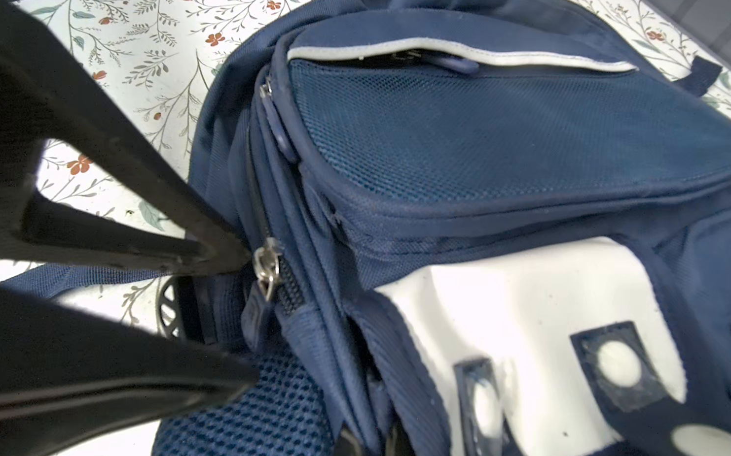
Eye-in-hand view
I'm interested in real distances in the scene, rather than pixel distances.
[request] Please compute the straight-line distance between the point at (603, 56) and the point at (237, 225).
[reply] ~9.2 inches
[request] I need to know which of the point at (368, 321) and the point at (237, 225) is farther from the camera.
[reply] Probably the point at (237, 225).
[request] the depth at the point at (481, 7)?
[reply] Depth: 8.9 inches.
